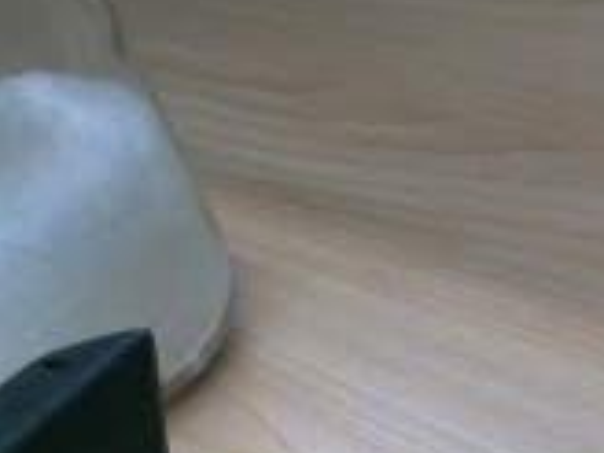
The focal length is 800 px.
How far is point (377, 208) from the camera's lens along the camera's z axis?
0.656ft

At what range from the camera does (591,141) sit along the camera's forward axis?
0.681 ft

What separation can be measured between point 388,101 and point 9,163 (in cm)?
13.9

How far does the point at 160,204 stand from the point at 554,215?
9.2 centimetres

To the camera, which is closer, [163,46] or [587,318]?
[587,318]

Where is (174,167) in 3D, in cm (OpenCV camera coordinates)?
(-2.1, -1.0, 14.8)

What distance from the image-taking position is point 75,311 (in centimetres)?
13.4

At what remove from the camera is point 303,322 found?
169 mm

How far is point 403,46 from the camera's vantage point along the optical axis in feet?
0.909

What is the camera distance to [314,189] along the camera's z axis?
0.693ft

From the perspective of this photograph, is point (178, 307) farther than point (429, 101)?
No

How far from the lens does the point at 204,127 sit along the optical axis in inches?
9.88

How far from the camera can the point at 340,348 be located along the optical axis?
0.161 m

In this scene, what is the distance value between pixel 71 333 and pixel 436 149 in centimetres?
11.6

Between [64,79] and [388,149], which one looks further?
[388,149]

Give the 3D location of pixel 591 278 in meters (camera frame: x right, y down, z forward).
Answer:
(0.061, 0.011, 0.163)

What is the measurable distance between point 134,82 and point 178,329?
0.042 metres

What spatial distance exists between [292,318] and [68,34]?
0.229 ft

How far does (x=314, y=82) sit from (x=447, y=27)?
57 millimetres

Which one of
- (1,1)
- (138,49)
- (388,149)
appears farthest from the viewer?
(138,49)

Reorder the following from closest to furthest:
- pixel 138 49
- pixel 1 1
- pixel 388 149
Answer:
pixel 1 1
pixel 388 149
pixel 138 49

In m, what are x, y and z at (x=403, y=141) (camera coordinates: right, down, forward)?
(0.028, -0.023, 0.224)

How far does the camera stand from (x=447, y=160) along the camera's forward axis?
213 millimetres
